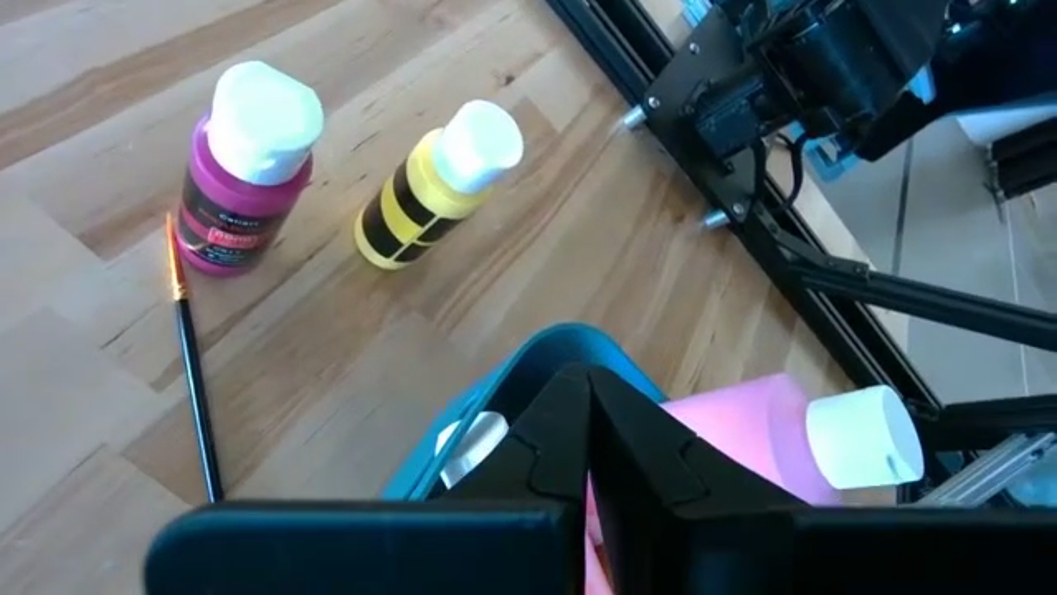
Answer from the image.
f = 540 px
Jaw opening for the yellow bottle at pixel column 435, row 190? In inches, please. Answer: 1.2 in
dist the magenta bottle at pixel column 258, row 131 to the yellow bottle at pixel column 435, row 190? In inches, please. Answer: 2.7 in
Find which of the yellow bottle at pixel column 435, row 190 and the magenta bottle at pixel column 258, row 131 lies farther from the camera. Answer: the yellow bottle
